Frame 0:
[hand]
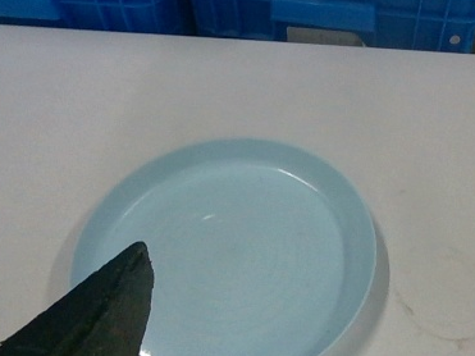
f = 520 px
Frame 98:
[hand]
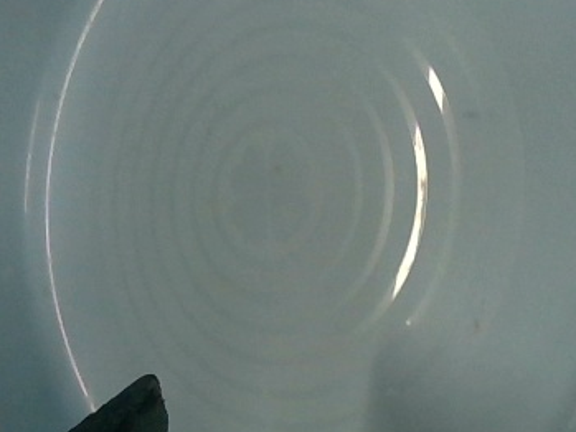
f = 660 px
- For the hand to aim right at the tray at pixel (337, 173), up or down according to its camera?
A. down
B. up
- B. up
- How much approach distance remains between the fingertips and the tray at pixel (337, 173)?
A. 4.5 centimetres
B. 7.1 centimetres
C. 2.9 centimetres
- A. 4.5 centimetres
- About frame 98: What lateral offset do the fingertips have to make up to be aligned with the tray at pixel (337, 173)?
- 1.8 centimetres left
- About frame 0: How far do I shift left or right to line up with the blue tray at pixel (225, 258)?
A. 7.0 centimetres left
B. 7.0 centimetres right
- A. 7.0 centimetres left
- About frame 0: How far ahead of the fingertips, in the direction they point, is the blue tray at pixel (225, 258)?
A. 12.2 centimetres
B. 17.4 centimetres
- B. 17.4 centimetres
